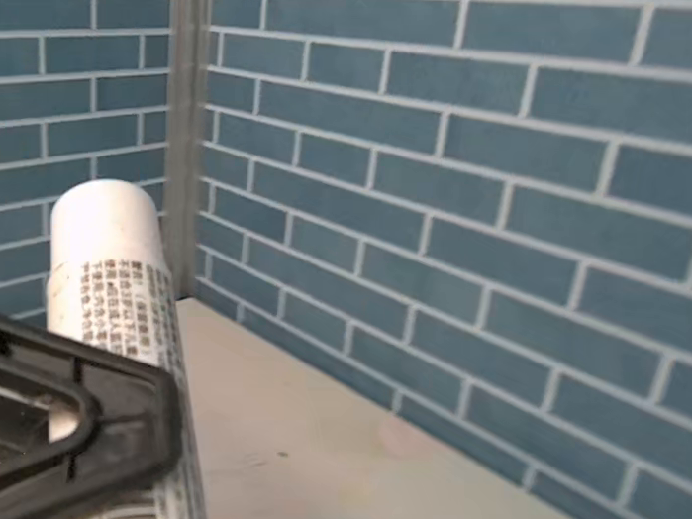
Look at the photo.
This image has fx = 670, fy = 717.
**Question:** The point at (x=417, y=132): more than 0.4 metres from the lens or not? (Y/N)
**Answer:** Y

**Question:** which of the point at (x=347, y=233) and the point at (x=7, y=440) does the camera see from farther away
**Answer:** the point at (x=347, y=233)

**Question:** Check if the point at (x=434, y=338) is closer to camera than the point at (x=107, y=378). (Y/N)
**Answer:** N

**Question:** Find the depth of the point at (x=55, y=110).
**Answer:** 0.652 metres

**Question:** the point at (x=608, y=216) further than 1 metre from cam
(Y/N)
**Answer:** N

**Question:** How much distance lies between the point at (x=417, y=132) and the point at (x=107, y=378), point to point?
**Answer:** 0.542 metres

